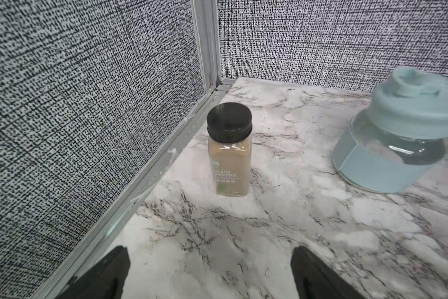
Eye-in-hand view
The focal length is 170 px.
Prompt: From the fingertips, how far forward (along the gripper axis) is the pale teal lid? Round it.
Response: Roughly 0.08 meters.

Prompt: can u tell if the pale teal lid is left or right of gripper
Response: The answer is right.

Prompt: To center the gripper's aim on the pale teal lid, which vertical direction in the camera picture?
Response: Direction: up.

